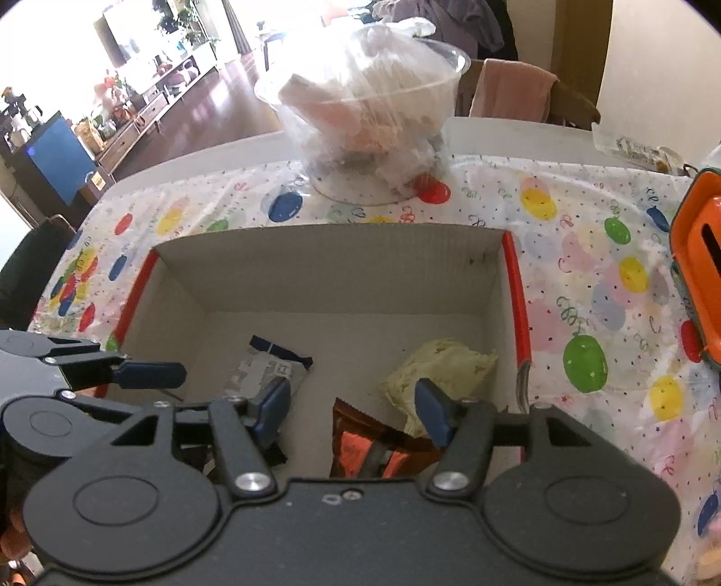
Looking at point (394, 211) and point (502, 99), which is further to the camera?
point (502, 99)

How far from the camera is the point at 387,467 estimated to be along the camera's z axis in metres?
0.18

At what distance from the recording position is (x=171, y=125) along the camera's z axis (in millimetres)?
2595

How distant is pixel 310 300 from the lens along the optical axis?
0.966 feet

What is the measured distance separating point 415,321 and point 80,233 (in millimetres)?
672

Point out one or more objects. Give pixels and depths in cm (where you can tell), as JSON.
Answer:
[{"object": "orange-brown packet", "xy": [365, 442], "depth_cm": 20.2}, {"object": "box", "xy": [345, 270], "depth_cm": 25.6}, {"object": "pale yellow packet", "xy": [442, 374]}]

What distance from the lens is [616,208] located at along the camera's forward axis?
1.044ft

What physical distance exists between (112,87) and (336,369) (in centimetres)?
344.0

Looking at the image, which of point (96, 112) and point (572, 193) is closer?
point (572, 193)

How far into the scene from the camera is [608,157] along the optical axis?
0.37 metres

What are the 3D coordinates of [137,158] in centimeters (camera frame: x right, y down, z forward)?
(-191.2, -131.0, 229.8)

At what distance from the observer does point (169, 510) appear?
0.142 ft

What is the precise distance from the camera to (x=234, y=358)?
11.88 inches

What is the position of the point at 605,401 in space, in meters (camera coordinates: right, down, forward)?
(0.213, 0.079, 0.218)

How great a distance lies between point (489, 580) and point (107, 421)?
145 mm

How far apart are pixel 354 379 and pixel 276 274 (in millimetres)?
107

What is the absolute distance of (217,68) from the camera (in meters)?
3.26

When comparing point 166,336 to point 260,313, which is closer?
point 166,336
